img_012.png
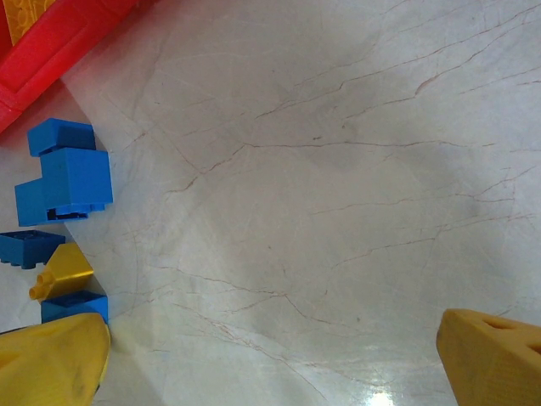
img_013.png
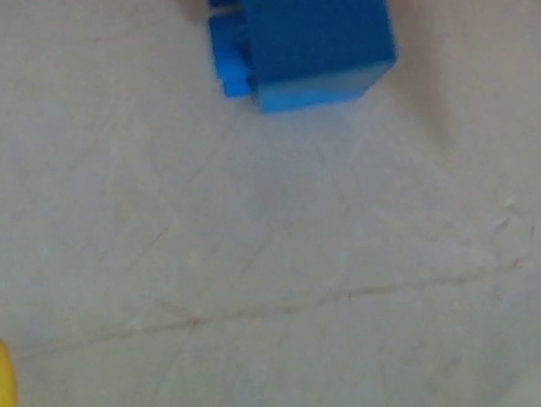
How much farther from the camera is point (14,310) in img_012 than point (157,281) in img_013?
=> 210 millimetres.
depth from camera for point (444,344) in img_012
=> 92 millimetres.
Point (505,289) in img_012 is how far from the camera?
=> 135 millimetres.
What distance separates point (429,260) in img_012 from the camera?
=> 148 millimetres.
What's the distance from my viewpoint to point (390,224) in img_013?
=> 106 millimetres.
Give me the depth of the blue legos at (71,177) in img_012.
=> 218 millimetres.
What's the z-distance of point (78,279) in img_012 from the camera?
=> 248 millimetres.
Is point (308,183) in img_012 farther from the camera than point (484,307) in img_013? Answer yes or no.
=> Yes.
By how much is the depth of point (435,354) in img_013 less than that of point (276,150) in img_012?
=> 75 millimetres.
